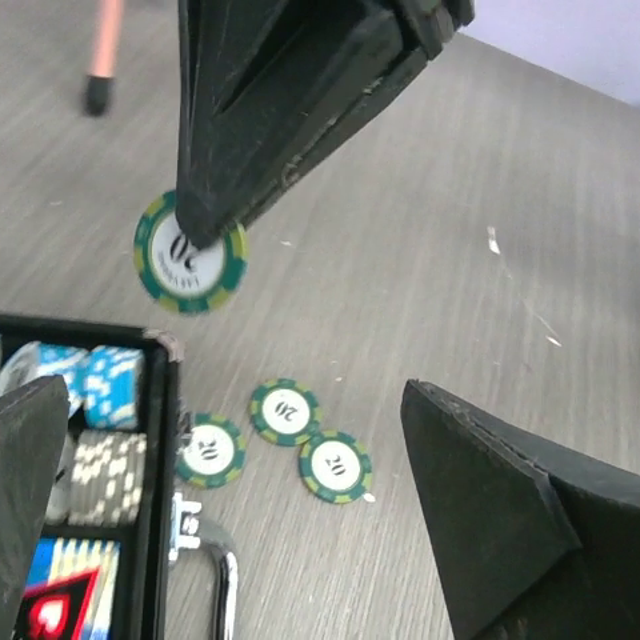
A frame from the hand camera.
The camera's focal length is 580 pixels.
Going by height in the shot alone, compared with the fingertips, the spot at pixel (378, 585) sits lower.
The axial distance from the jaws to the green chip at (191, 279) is 43 millimeters.
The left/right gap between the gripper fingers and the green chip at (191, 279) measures 13 millimeters to the left.
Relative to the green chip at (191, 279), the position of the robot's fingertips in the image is lower.
